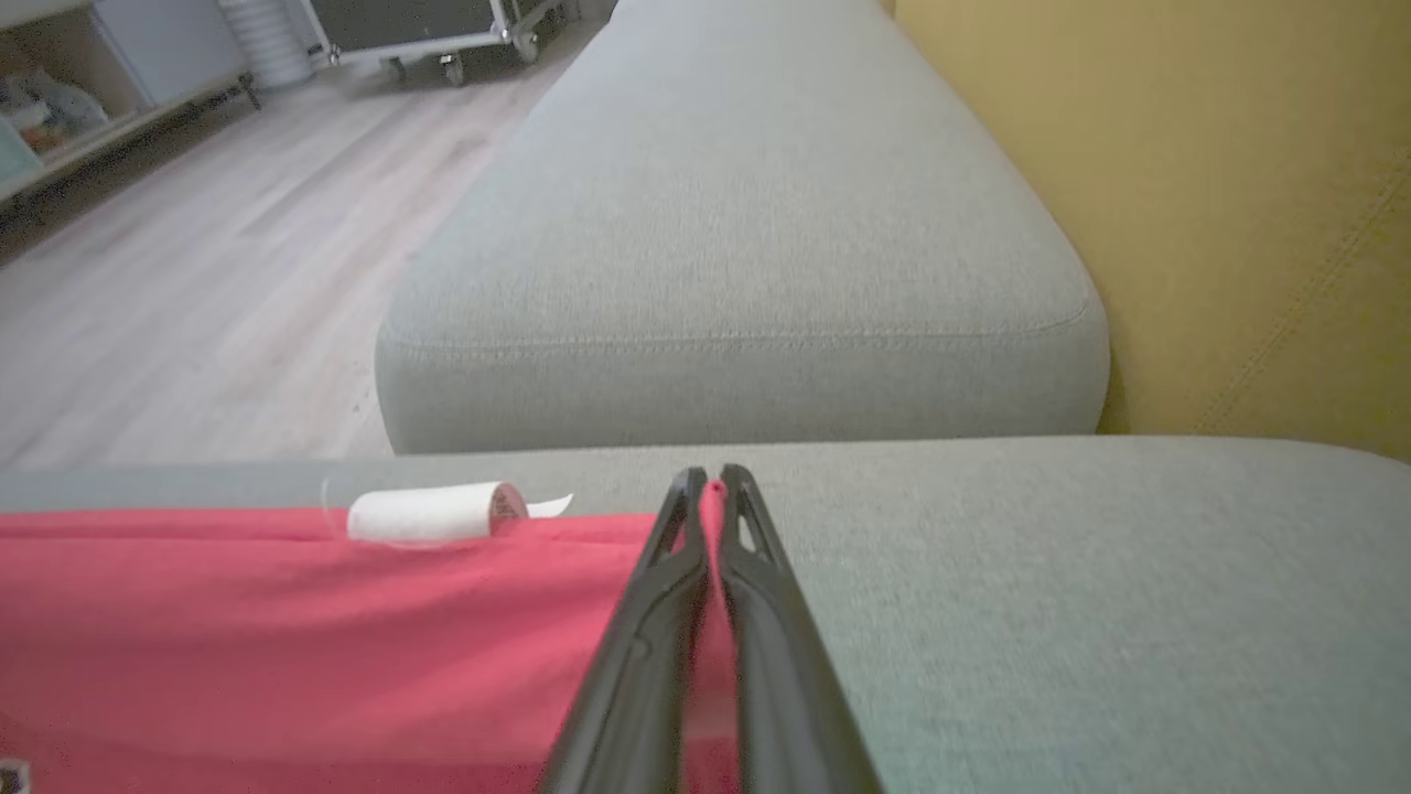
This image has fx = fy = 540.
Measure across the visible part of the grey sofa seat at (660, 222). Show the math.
Real size ~ 49.5 cm
Opposite edges: (440, 229), (1045, 211)
Size in pixels = sqrt((1045 - 440)**2 + (229 - 211)**2) = 605 px
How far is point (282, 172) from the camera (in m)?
1.615
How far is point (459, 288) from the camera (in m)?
0.397
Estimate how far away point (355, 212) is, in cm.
135.7
